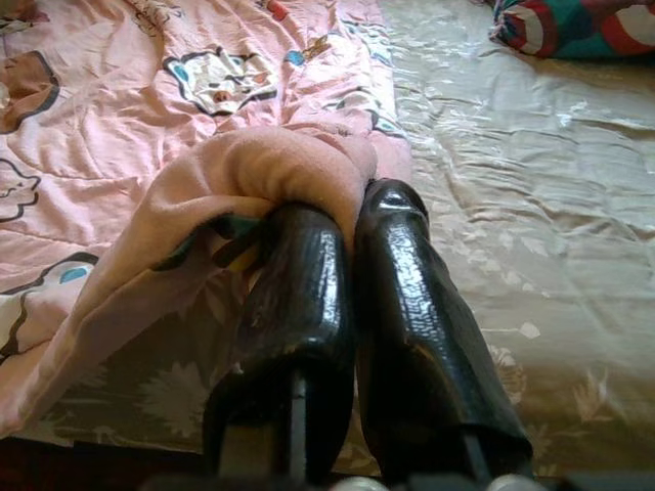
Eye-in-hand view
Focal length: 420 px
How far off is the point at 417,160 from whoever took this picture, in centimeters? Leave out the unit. 67.3
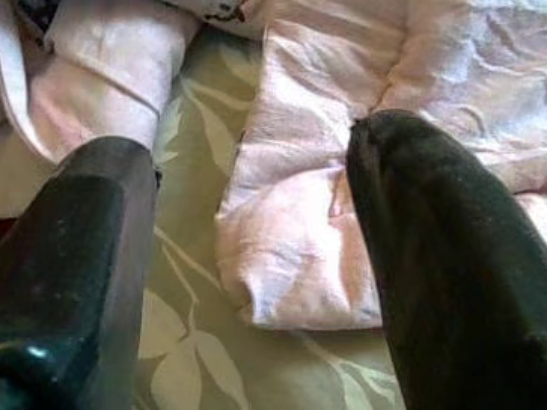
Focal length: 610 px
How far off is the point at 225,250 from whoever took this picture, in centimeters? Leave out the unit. 22.8
